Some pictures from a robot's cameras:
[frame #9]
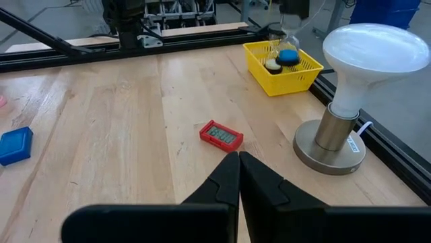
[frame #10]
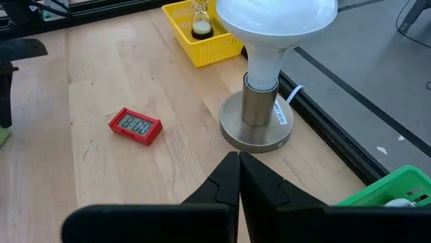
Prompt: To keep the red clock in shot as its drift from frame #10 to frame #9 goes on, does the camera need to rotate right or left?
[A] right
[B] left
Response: A

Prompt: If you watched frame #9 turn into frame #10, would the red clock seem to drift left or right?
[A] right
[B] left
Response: B

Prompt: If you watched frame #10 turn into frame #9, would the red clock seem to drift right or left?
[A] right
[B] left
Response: A

